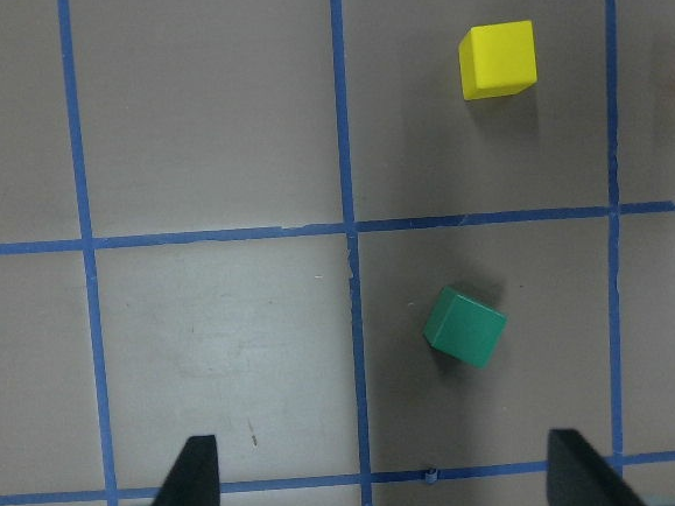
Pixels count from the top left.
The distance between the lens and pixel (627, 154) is 492 millimetres.
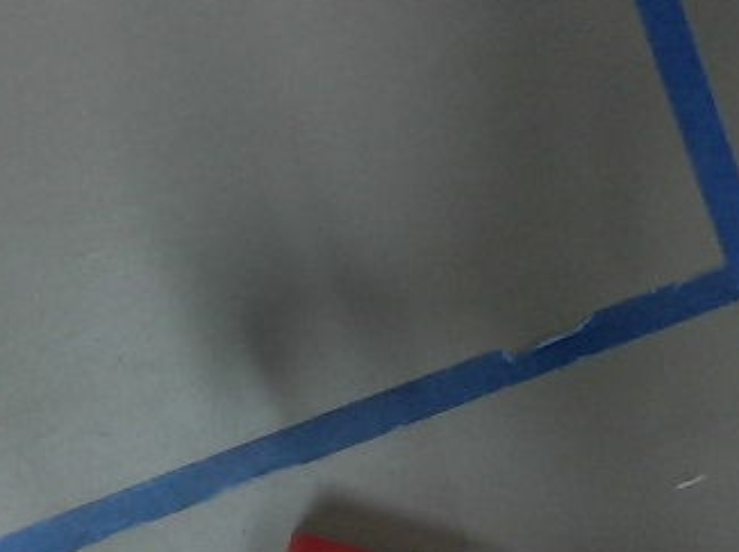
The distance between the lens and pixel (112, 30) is 247 millimetres.
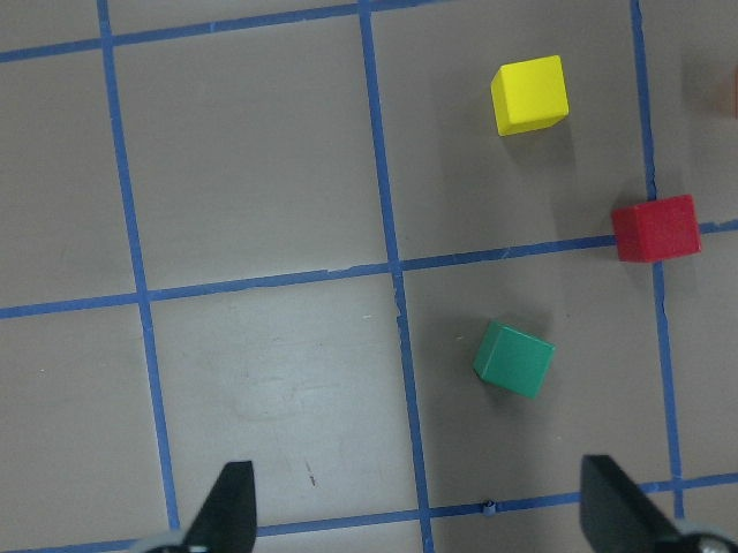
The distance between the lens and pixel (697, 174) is 490 millimetres.
